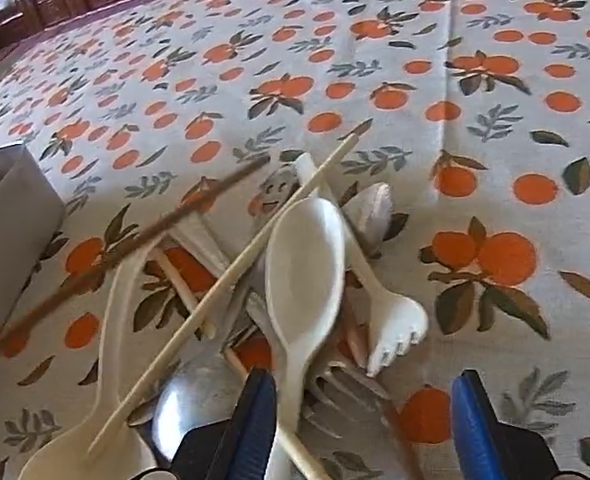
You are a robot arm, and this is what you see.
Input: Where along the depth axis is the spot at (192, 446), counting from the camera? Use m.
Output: 0.093 metres.
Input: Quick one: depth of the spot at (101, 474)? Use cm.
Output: 17.3 centimetres.
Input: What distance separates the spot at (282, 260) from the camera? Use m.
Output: 0.210 metres.
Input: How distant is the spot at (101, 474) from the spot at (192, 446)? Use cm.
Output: 10.7 centimetres.
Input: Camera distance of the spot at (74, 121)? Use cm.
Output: 45.2 centimetres.
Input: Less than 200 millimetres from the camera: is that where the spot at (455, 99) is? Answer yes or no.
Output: No.
